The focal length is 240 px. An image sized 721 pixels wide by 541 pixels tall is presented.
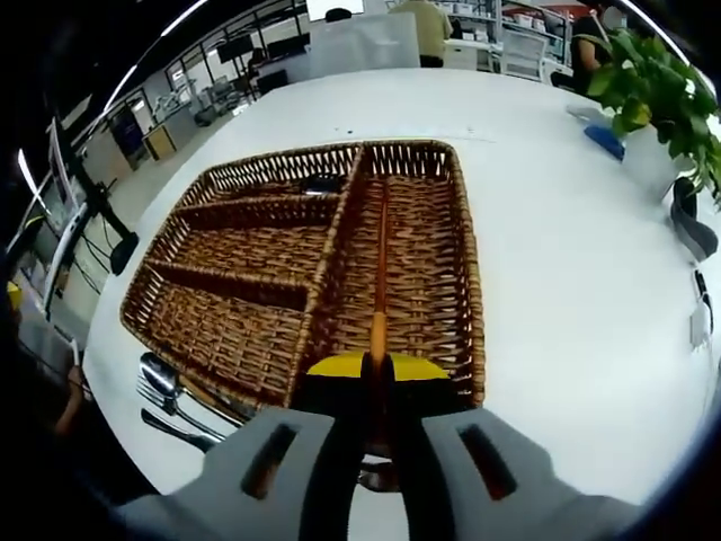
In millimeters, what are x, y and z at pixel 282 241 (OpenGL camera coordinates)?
(-93, 11, -234)

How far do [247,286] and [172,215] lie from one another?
20.0cm

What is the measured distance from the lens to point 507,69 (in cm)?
150.7

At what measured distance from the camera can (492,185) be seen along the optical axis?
0.26 m

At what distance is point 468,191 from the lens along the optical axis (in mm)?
257

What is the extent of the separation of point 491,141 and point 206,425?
1.705 ft

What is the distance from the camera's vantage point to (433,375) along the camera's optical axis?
88 mm

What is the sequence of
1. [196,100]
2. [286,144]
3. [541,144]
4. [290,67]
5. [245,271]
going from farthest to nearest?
[196,100], [290,67], [286,144], [541,144], [245,271]

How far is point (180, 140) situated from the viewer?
2.99 meters

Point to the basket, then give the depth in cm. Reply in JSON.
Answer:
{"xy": [451, 282], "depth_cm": 18.2}

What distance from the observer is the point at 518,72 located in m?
1.49

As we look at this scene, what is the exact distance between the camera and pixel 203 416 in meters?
0.13

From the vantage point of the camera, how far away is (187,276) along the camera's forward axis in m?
0.19

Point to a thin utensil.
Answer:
[380, 282]

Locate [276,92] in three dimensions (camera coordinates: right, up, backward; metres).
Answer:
(-0.410, 0.681, -0.797)

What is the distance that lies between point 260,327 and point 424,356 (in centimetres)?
13.4

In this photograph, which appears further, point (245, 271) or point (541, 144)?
point (541, 144)

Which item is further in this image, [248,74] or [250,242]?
[248,74]

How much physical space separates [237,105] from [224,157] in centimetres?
469.4
